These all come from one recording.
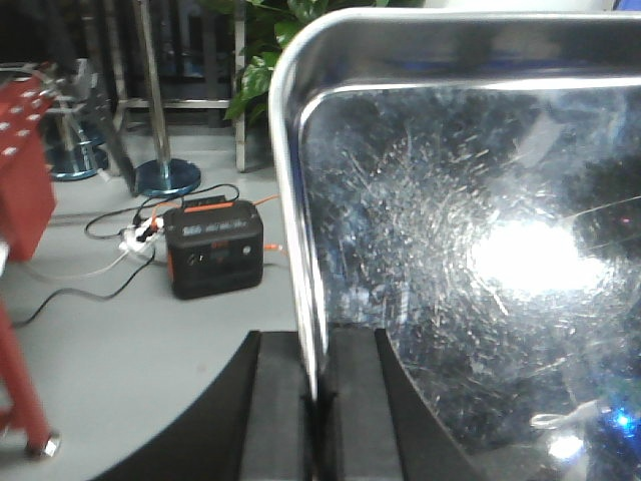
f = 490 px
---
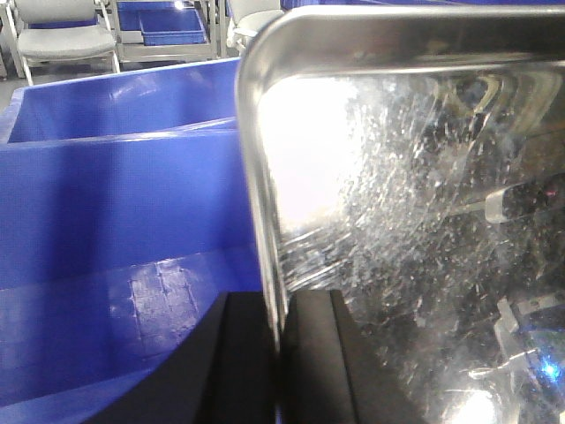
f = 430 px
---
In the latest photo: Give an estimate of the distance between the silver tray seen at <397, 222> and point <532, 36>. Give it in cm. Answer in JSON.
{"answer_cm": 11.2}
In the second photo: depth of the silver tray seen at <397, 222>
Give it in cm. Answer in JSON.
{"answer_cm": 18.4}
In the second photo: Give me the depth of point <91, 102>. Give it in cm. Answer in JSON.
{"answer_cm": 72.9}
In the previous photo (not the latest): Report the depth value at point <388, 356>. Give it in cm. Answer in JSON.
{"answer_cm": 10.1}
